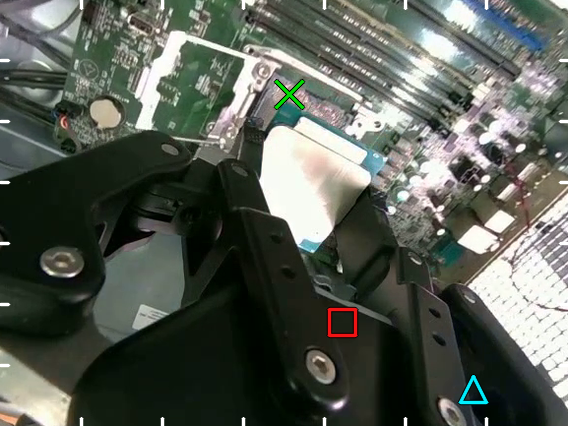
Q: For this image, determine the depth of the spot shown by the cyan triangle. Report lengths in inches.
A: 3.7
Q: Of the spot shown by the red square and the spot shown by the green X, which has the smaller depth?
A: spot shown by the red square
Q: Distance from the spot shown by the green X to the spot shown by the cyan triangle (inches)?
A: 7.7
